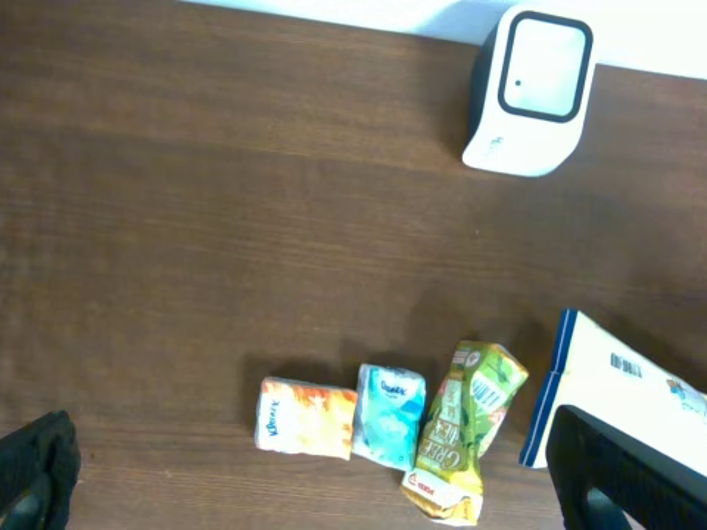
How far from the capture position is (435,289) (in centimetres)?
43.7

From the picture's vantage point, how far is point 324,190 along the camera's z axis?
1.446 feet

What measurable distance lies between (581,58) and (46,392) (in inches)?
20.47

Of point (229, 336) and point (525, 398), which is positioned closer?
point (229, 336)

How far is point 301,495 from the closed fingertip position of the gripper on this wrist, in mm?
322

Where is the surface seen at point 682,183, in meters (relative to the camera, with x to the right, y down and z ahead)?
(0.334, -0.083, 0.509)

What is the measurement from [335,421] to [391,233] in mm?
174

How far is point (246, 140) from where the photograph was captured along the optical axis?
0.439m

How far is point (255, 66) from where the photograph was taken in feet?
1.500

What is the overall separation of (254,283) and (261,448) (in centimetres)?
13.5

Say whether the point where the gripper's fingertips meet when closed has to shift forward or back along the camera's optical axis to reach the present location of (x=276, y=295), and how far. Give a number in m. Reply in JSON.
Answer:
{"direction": "forward", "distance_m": 0.316}

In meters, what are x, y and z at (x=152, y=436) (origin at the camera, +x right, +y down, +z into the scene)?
(-0.160, 0.136, 0.368)

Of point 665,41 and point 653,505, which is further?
point 665,41

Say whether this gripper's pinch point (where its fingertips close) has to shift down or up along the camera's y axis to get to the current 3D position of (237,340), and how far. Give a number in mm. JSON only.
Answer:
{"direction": "down", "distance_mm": 30}

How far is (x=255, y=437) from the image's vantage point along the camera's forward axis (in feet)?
1.175

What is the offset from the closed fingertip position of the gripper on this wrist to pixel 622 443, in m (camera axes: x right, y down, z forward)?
(0.051, -0.005, -0.016)

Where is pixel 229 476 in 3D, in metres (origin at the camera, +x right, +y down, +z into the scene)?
(-0.099, 0.168, 0.371)

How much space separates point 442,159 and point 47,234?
36.3cm

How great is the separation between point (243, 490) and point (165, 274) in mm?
188

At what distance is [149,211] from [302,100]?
0.178 m

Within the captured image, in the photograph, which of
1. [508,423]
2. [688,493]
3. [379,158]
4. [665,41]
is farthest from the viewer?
[665,41]

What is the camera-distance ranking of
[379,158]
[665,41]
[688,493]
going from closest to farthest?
[688,493] → [379,158] → [665,41]

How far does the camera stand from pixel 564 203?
48.0cm

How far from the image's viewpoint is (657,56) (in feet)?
1.692

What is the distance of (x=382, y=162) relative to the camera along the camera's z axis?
457 millimetres

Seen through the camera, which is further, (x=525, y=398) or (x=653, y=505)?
(x=525, y=398)

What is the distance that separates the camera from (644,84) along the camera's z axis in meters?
0.529
